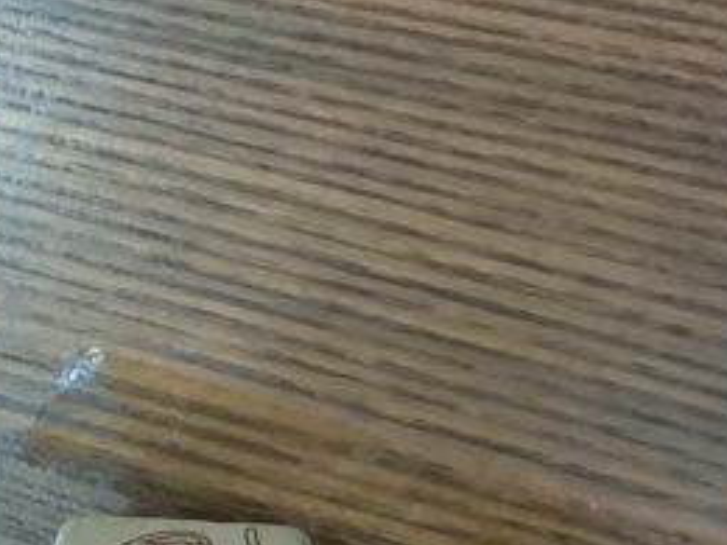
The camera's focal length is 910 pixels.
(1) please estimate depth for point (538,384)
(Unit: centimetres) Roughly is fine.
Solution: Around 11 cm.
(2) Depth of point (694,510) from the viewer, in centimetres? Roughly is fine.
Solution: Around 11 cm.
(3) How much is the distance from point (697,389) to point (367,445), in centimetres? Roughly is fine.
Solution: Around 4 cm.
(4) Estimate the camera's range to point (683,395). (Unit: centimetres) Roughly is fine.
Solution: Around 11 cm.
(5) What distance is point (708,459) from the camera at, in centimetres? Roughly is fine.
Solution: Around 11 cm.
